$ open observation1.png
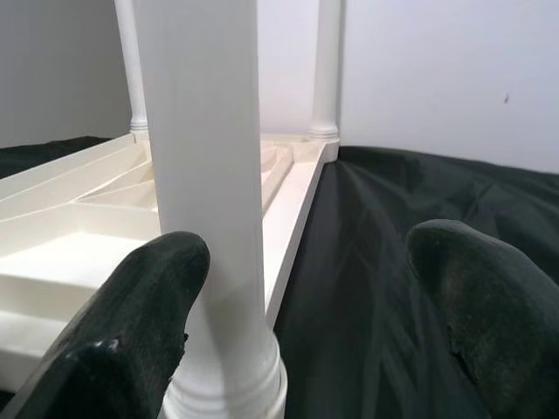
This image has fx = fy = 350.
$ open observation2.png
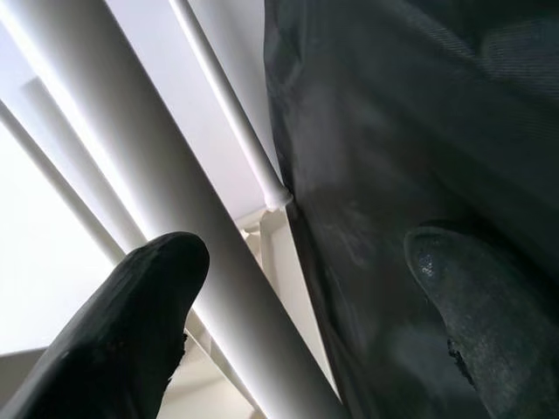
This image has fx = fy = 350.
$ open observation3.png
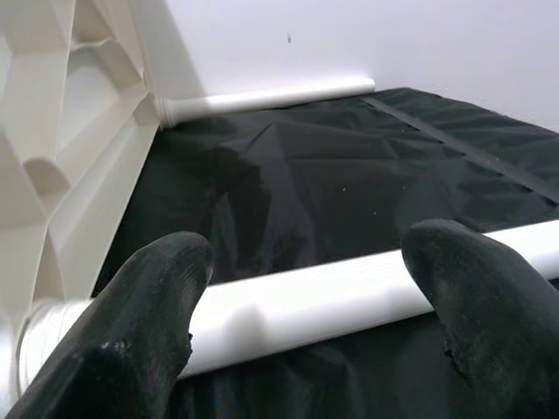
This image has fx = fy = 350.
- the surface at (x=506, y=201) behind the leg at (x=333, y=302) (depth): 11 cm
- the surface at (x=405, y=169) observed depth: 33 cm
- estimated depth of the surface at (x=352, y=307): 16 cm
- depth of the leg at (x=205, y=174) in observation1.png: 11 cm
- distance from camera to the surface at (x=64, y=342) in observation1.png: 6 cm
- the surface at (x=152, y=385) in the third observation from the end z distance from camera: 6 cm
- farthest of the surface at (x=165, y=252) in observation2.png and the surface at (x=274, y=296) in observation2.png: The surface at (x=274, y=296) in observation2.png
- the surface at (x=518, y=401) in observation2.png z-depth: 6 cm
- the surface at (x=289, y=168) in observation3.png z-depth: 35 cm
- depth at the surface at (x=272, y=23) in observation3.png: 54 cm
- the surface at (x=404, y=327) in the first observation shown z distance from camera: 23 cm
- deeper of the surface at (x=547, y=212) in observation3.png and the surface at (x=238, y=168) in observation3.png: The surface at (x=238, y=168) in observation3.png
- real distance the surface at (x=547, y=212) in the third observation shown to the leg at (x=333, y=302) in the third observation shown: 19 cm
